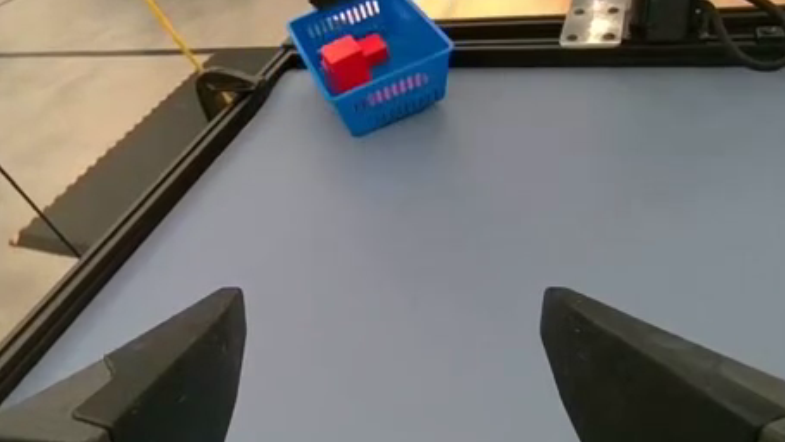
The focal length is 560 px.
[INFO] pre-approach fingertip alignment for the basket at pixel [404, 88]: 41 millimeters right, 0 millimeters up
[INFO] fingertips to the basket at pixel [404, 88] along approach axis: 387 millimeters
